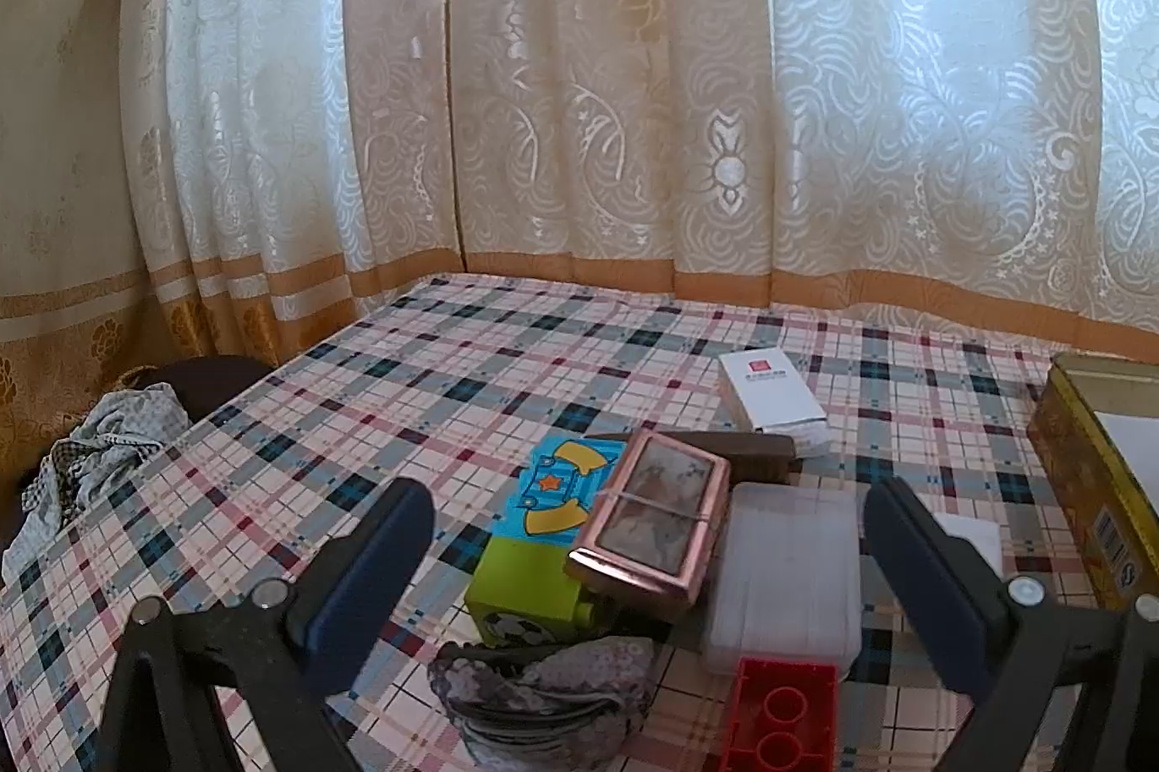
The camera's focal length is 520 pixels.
### I need the width of the rose-gold framed box at (663,594). Report lengths in inches.
1.7

### Find which of the white carton at (767,396) and the rose-gold framed box at (663,594) lies farther from the camera.
white carton

